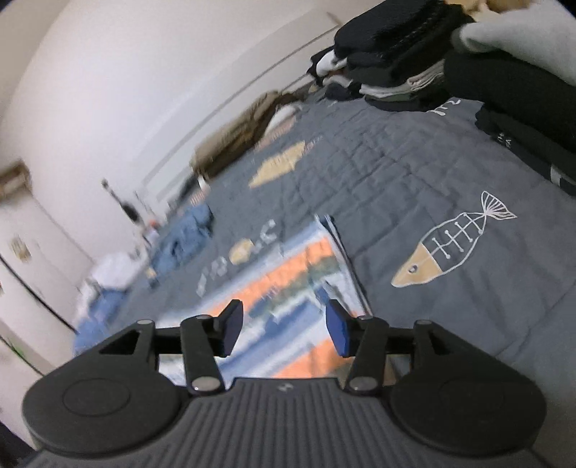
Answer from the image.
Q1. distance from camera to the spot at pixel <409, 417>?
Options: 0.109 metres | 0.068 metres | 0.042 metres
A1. 0.042 metres

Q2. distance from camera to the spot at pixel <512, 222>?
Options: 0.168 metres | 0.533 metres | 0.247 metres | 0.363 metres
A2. 0.168 metres

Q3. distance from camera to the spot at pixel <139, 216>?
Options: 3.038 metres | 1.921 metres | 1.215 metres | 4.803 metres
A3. 1.921 metres

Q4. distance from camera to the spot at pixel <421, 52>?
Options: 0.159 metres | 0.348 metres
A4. 0.348 metres

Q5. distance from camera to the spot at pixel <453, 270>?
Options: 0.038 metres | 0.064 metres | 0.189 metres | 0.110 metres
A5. 0.189 metres

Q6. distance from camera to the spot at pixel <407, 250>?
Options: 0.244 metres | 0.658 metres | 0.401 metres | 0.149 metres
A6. 0.244 metres

